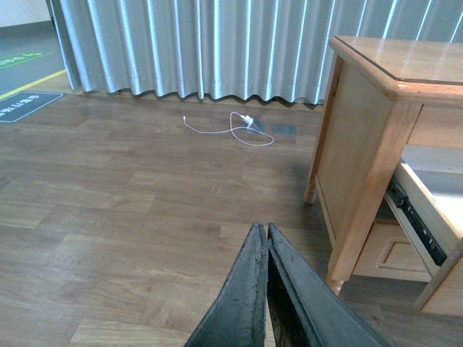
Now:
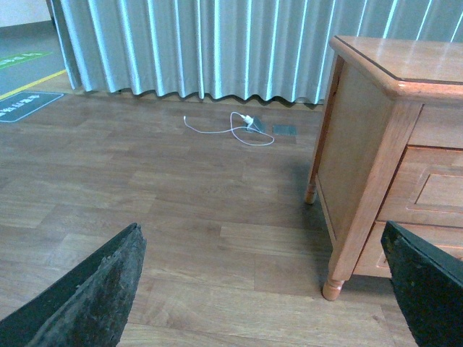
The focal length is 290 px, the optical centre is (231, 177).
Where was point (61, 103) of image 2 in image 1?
[60, 103]
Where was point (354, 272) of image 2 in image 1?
[353, 273]
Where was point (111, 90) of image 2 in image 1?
[111, 90]
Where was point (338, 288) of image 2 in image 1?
[338, 288]
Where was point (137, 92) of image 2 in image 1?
[137, 92]
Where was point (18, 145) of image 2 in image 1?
[17, 145]
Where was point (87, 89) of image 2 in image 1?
[87, 89]
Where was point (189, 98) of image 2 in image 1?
[188, 98]
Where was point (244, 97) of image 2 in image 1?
[244, 98]
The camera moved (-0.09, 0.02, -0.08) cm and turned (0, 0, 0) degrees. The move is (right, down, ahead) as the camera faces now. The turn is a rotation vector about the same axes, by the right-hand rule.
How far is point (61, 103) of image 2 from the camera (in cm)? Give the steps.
In image 1: (60, 103)
Lens distortion: small
Without the rotation = (60, 103) rotated by (0, 0, 0) degrees = (60, 103)
Disparity in x = 60 - 61 = -1 px, too small to triangulate
Estimated depth ≈ 166.2 cm
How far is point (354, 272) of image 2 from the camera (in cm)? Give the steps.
In image 1: (353, 273)
Lens distortion: small
Without the rotation = (353, 273) rotated by (0, 0, 0) degrees = (353, 273)
Disparity in x = 353 - 354 = -1 px, too small to triangulate
Estimated depth ≈ 60.3 cm
